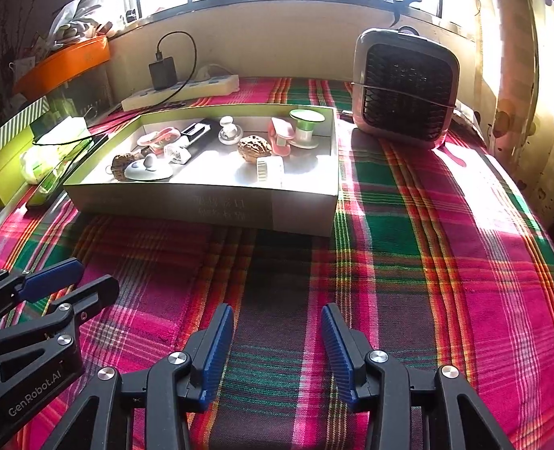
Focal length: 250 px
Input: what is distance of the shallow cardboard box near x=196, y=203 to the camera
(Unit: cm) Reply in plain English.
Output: The photo places the shallow cardboard box near x=196, y=203 at a depth of 15.7 cm.
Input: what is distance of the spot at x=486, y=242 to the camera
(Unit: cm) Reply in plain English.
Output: The photo places the spot at x=486, y=242 at a depth of 15.3 cm.
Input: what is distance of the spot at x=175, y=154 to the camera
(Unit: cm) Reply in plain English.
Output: The photo places the spot at x=175, y=154 at a depth of 22.3 cm.
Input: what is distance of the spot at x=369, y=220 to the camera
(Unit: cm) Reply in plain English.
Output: The photo places the spot at x=369, y=220 at a depth of 17.0 cm.
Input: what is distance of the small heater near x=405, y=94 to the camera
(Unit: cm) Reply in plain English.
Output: The photo places the small heater near x=405, y=94 at a depth of 20.5 cm.
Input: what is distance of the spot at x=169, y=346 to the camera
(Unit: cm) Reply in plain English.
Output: The photo places the spot at x=169, y=346 at a depth of 11.1 cm.
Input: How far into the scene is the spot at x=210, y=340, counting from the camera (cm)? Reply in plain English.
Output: Relative to the camera, the spot at x=210, y=340 sits at a depth of 8.4 cm.
